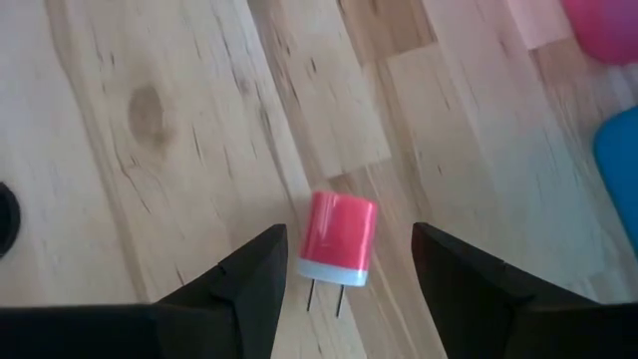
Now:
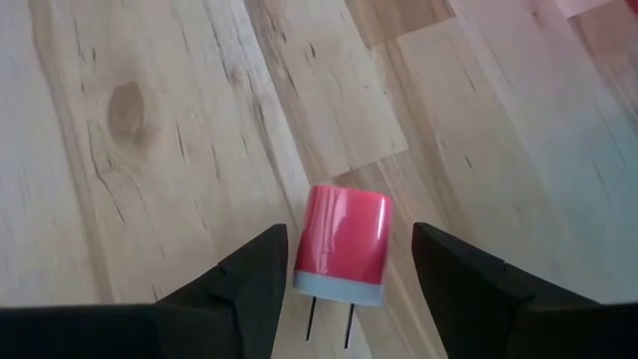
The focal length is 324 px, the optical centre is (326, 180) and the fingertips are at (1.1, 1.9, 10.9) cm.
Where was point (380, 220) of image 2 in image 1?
[368, 220]
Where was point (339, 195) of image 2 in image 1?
[336, 201]
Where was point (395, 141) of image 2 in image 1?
[380, 150]
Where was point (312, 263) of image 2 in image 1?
[312, 254]
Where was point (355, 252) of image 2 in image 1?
[347, 246]
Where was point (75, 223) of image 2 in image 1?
[104, 211]
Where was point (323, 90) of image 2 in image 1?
[322, 102]
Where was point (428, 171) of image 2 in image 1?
[406, 177]
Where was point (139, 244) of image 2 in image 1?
[162, 231]
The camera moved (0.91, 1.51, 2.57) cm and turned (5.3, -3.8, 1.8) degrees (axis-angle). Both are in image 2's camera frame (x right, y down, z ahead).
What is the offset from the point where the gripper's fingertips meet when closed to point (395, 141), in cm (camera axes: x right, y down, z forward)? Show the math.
Match in image 1: (380, 150)
Lens distortion: small
Without the rotation = (380, 150) rotated by (-5.3, 3.8, -1.8) degrees = (402, 178)
Disparity in y = 178 - 141 = 37 px
Pixels from centre = 178 - 180 = -2 px
Depth = (focal length * move down - pixels from centre * move ahead) / disparity = (324 * 1.51 - (-2) * 2.57) / 37 = (489.24 - (-5.14)) / 37 = 494.38 / 37 = 13.4 cm
Right of the camera = (x - centre x) * depth / focal length = (395 - 326) * 13.4 / 324 = 2.9 cm
Down from the camera = (y - centre y) * depth / focal length = (141 - 180) * 13.4 / 324 = -1.6 cm
Offset = (right, down, depth) - fingertips = (2.9, -1.6, 13.4) - (1.1, 1.9, 10.9) = (1.8, -3.5, 2.5) cm
If I closed now, would that point be between the fingertips? no
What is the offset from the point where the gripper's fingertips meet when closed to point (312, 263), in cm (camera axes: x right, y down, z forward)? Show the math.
Match in image 1: (312, 254)
Lens distortion: small
Without the rotation = (312, 254) rotated by (-5.3, 3.8, -1.8) degrees = (336, 286)
Disparity in x = 336 - 312 = 24 px
Pixels from centre = 336 - 326 = 10 px
Depth = (focal length * move right - pixels from centre * move ahead) / disparity = (324 * 0.91 - 10 * 2.57) / 24 = (294.84 - 25.7) / 24 = 269.14 / 24 = 11.2 cm
Right of the camera = (x - centre x) * depth / focal length = (312 - 326) * 11.2 / 324 = -0.5 cm
Down from the camera = (y - centre y) * depth / focal length = (263 - 180) * 11.2 / 324 = 2.9 cm
Offset = (right, down, depth) - fingertips = (-0.5, 2.9, 11.2) - (1.1, 1.9, 10.9) = (-1.6, 1.0, 0.3) cm
If I closed now, would that point be between the fingertips? maybe
